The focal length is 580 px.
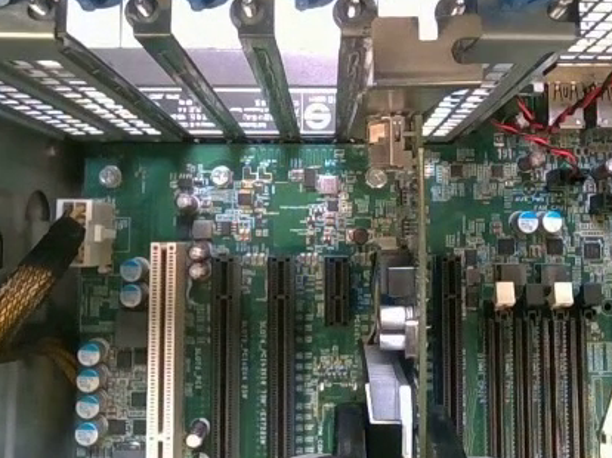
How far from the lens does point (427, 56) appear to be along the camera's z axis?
0.393 ft

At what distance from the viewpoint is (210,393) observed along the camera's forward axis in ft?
0.720

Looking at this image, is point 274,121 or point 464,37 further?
point 274,121

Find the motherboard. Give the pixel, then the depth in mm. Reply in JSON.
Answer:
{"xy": [303, 209], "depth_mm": 222}

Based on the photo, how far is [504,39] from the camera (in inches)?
4.38

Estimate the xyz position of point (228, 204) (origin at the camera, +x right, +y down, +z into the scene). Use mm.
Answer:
(-29, -10, 224)

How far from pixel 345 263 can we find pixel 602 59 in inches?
4.46

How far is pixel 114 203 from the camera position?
22.5 centimetres

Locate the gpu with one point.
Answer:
[388,386]

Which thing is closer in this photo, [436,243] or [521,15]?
[521,15]

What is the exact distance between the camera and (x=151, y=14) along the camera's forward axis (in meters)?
0.114

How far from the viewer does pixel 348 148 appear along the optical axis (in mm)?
223

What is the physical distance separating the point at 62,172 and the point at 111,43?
112mm

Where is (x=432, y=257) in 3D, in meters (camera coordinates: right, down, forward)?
(0.048, 0.011, 0.218)

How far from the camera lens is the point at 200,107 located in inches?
6.94

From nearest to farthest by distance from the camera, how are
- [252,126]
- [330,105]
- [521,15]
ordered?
1. [521,15]
2. [330,105]
3. [252,126]

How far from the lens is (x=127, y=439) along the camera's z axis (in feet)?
0.718

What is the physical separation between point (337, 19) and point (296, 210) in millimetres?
114

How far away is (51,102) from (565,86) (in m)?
0.170
